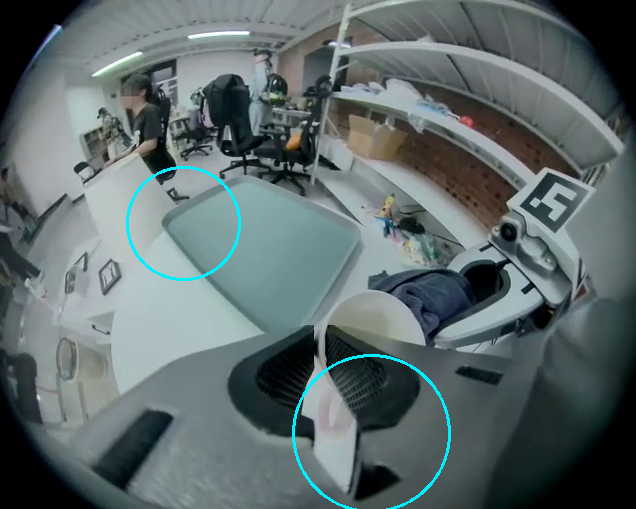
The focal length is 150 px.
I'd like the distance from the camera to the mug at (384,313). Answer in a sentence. The camera is 126 millimetres from the mug at (384,313).
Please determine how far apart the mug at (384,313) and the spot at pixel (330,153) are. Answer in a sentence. I get 2632 millimetres.
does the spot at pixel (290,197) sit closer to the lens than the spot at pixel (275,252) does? No.
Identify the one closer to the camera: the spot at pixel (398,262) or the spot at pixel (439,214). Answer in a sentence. I'd say the spot at pixel (398,262).
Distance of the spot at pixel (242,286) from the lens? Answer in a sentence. The spot at pixel (242,286) sits about 184 millimetres away.
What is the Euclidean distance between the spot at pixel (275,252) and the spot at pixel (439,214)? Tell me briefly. Best guess: 867 millimetres.
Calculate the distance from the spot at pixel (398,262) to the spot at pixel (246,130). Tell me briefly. Just about 1716 millimetres.
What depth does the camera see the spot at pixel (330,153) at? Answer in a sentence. The depth is 2157 millimetres.
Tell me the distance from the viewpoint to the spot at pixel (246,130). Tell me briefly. Roughly 1140 millimetres from the viewpoint.
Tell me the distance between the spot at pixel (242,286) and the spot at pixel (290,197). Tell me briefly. Approximately 220 millimetres.
